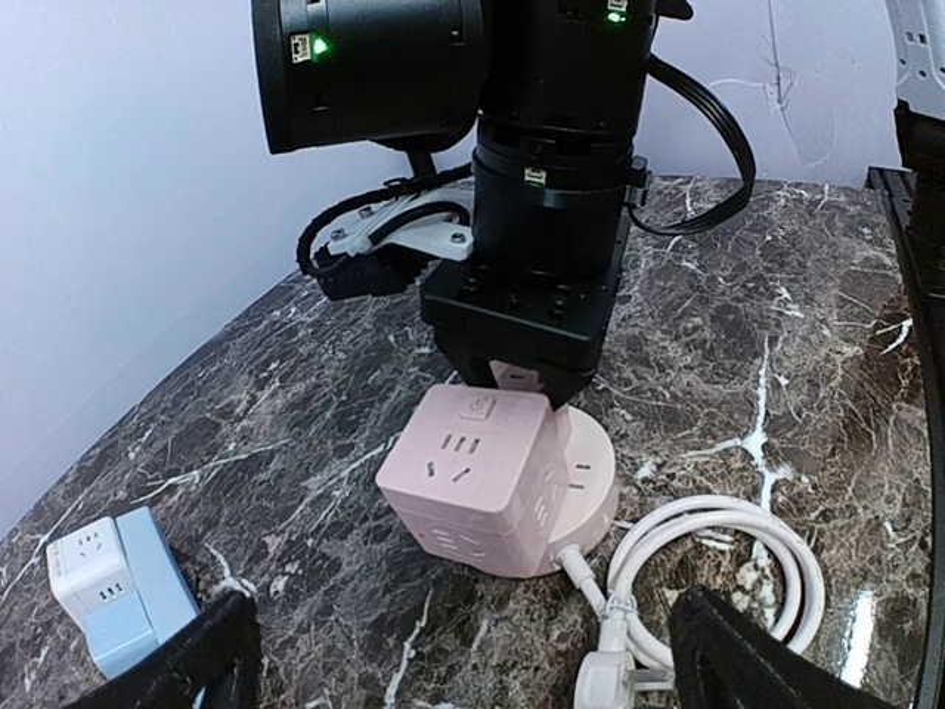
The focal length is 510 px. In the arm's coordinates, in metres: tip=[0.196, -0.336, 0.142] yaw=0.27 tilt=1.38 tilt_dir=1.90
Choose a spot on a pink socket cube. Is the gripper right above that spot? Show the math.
Pink socket cube: pixel (473, 479)
Going straight down, the gripper lands: below the picture
Gap right in the picture ~ -0.011 m
Gap up in the picture ~ 0.081 m
Picture right, in the arm's axes = (cos(yaw), sin(yaw)) = (cos(0.27), sin(0.27)) = (0.964, 0.267)
Picture up, in the arm's axes = (-sin(yaw), cos(yaw)) = (-0.267, 0.964)
Move = gap right * picture right + gap up * picture up = -0.011 * (0.964, 0.267) + 0.081 * (-0.267, 0.964) = (-0.032, 0.075) m
Target = tip + move = (0.196, -0.336) + (-0.032, 0.075) = (0.164, -0.261) m
Length of the move = sqrt((-0.032)**2 + 0.075**2) = 0.082 m
Lined up (within 0.02 m)? 0.082 >= 0.02, so no
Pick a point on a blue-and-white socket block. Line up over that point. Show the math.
Blue-and-white socket block: pixel (111, 584)
Going straight down, the gripper lands: below the picture
Gap right in the picture ~ -0.252 m
Gap up in the picture ~ 0.069 m
Picture right, in the arm's axes = (cos(yaw), sin(yaw)) = (cos(0.27), sin(0.27)) = (0.964, 0.267)
Picture up, in the arm's axes = (-sin(yaw), cos(yaw)) = (-0.267, 0.964)
Move = gap right * picture right + gap up * picture up = -0.252 * (0.964, 0.267) + 0.069 * (-0.267, 0.964) = (-0.261, -0.001) m
Target = tip + move = (0.196, -0.336) + (-0.261, -0.001) = (-0.065, -0.337) m
Length of the move = sqrt((-0.261)**2 + (-0.001)**2) = 0.261 m
Lined up before moving (within 0.02 m)? 0.261 >= 0.02, so no
